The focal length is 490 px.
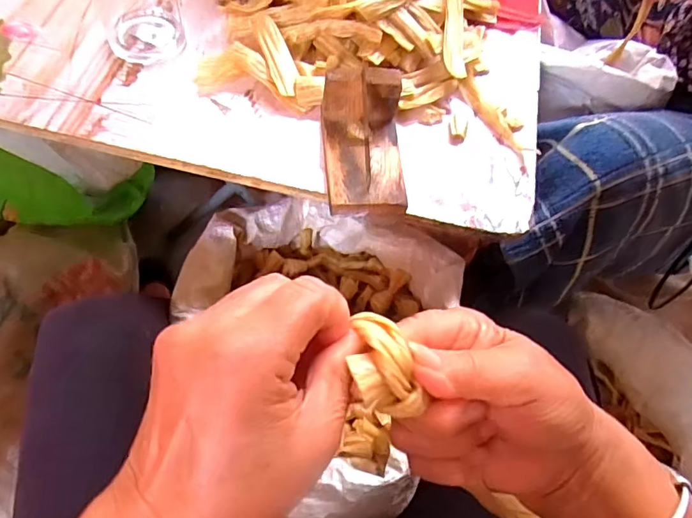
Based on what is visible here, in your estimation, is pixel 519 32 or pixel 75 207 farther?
pixel 75 207

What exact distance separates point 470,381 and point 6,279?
2.026ft

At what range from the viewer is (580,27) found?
0.799 meters

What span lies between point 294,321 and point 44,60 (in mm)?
410

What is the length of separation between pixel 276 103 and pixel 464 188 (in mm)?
180

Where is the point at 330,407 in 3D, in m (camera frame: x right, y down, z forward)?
(-0.006, 0.057, 0.189)

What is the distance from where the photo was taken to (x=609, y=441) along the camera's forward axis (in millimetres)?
233

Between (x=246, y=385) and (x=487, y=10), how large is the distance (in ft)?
1.575

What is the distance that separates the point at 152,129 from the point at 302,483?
1.107 feet

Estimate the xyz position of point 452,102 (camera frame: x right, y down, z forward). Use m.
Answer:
(0.100, -0.148, 0.465)

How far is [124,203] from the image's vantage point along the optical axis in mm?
705

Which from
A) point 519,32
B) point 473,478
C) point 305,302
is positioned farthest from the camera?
point 519,32

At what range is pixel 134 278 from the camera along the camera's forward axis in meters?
0.698

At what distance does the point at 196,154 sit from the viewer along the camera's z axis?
1.341 feet

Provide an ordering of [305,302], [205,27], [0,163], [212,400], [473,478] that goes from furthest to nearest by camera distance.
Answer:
[0,163] > [205,27] > [473,478] > [305,302] > [212,400]

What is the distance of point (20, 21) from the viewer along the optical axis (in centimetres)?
45.4

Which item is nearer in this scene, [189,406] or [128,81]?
[189,406]

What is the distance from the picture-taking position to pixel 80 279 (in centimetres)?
63.9

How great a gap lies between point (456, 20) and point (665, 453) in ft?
2.029

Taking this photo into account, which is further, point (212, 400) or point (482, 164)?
point (482, 164)

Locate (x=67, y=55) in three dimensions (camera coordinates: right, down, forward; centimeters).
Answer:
(-24.8, -18.2, 44.0)

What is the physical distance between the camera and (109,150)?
15.91 inches

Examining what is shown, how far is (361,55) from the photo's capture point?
0.457 meters
